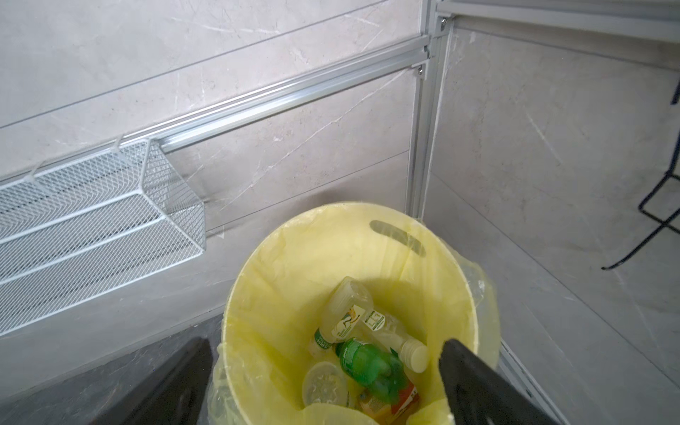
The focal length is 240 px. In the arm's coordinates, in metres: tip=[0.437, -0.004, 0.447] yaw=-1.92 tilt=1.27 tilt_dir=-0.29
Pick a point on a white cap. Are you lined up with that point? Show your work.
White cap: at (414, 356)
Spot straight below the gripper: (353, 412)
Gap right in the image ≈ 0.087 m
Gap up in the image ≈ 0.084 m
Image right, in the arm's axes = (cos(yaw), sin(yaw)) = (cos(-1.92), sin(-1.92)) = (-0.342, -0.940)
Image up, in the arm's axes = (-sin(yaw), cos(yaw)) = (0.940, -0.342)
Move = gap right * image right + gap up * image up = 0.087 * (-0.342, -0.940) + 0.084 * (0.940, -0.342) = (0.049, -0.111) m
New position = tip + move = (0.437, -0.004) + (0.049, -0.111) = (0.486, -0.115) m
Length of the move = sqrt(0.049^2 + (-0.111)^2) = 0.121 m
Lined up (within 0.02 m)? 0.121 >= 0.02, so no
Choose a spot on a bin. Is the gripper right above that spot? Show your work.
Bin: at (357, 239)
Spot straight below the gripper: (353, 412)
Gap right in the image ≈ 0.021 m
Gap up in the image ≈ 0.215 m
Image right, in the arm's axes = (cos(yaw), sin(yaw)) = (cos(-1.92), sin(-1.92)) = (-0.342, -0.940)
Image up, in the arm's axes = (-sin(yaw), cos(yaw)) = (0.940, -0.342)
Move = gap right * image right + gap up * image up = 0.021 * (-0.342, -0.940) + 0.215 * (0.940, -0.342) = (0.195, -0.093) m
New position = tip + move = (0.437, -0.004) + (0.195, -0.093) = (0.632, -0.097) m
Length of the move = sqrt(0.195^2 + (-0.093)^2) = 0.216 m
Lined up (within 0.02 m)? 0.216 >= 0.02, so no
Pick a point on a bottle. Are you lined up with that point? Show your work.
Bottle: at (350, 303)
Spot straight below the gripper: (353, 412)
Gap right in the image ≈ -0.004 m
Gap up in the image ≈ 0.167 m
Image right, in the arm's axes = (cos(yaw), sin(yaw)) = (cos(-1.92), sin(-1.92)) = (-0.342, -0.940)
Image up, in the arm's axes = (-sin(yaw), cos(yaw)) = (0.940, -0.342)
Move = gap right * image right + gap up * image up = -0.004 * (-0.342, -0.940) + 0.167 * (0.940, -0.342) = (0.158, -0.053) m
New position = tip + move = (0.437, -0.004) + (0.158, -0.053) = (0.595, -0.057) m
Length of the move = sqrt(0.158^2 + (-0.053)^2) = 0.167 m
Lined up (within 0.02 m)? 0.167 >= 0.02, so no
